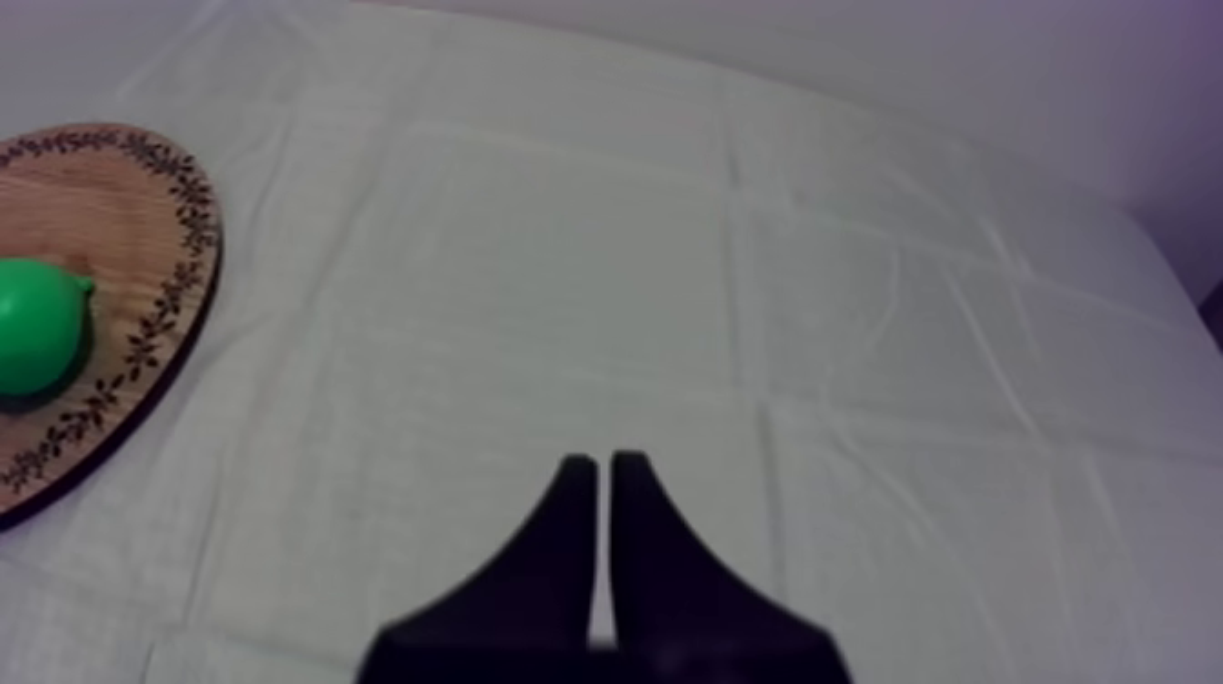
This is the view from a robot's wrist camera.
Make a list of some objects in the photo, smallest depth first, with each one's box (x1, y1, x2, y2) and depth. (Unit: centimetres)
- green balloon: [0, 258, 93, 397], 24.2 cm
- round wooden board: [0, 124, 222, 529], 34.3 cm

